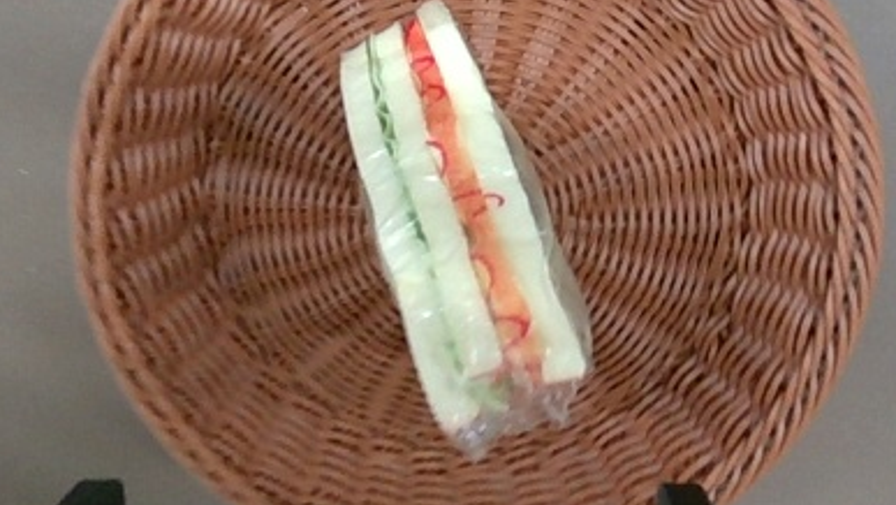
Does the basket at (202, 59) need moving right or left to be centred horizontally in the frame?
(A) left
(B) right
B

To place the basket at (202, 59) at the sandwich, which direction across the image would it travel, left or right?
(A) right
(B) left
A

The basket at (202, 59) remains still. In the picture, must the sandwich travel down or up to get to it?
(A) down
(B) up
B

